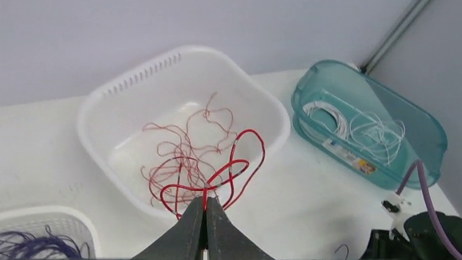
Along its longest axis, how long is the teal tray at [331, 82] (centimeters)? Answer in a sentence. The true length of the teal tray at [331, 82], not its pixel size, is 37.3 cm.
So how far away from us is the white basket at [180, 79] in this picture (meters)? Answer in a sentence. The white basket at [180, 79] appears at a camera distance of 0.674 m.
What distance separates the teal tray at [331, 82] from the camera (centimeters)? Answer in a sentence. Seen from the camera, the teal tray at [331, 82] lies at a depth of 83.6 cm.
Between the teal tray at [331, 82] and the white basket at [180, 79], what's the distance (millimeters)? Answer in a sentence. The segment joining the teal tray at [331, 82] and the white basket at [180, 79] has a length of 424 mm.
